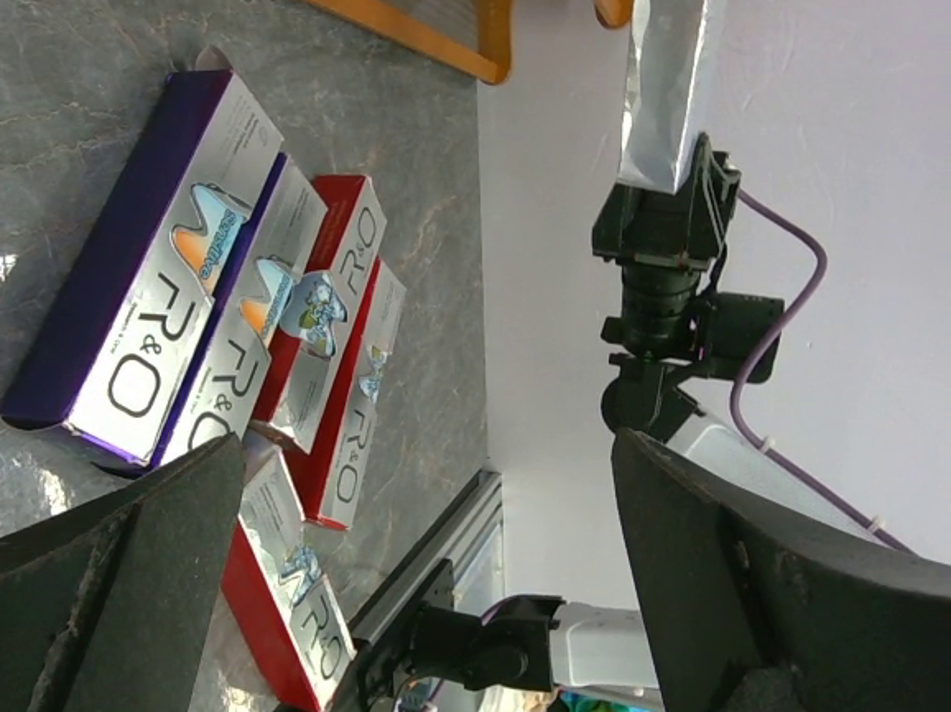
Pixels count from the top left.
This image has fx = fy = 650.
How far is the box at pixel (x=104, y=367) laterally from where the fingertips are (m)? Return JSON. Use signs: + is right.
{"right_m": -0.128}
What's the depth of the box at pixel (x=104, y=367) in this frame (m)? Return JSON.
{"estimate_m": 0.253}
